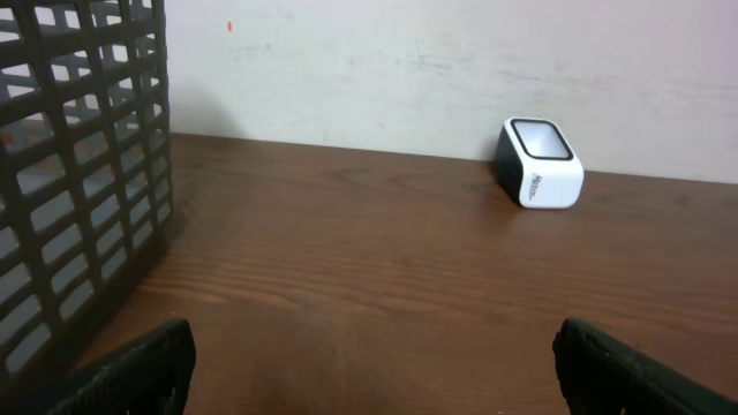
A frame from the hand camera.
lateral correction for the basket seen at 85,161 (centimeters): left by 16.9
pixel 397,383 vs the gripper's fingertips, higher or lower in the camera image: lower
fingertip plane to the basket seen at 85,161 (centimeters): 13.8
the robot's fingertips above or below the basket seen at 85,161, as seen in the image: below
